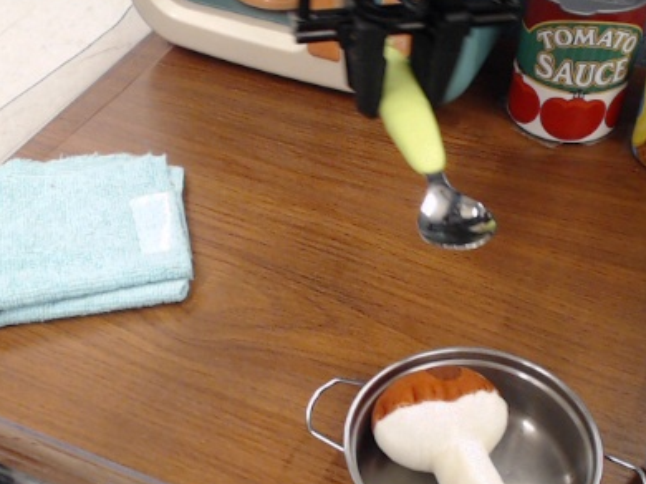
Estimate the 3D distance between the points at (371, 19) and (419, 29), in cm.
2.9
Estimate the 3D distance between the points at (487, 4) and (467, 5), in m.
0.01
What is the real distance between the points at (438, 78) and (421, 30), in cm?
2.4
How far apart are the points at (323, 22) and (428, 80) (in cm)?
6.1
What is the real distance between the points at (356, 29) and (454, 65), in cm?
5.4
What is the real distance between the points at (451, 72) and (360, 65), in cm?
4.6
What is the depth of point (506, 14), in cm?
45.8
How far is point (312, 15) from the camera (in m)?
0.43
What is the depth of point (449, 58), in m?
0.46
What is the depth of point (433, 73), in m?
0.46
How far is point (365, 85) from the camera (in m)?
0.46
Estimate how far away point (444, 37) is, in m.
0.45
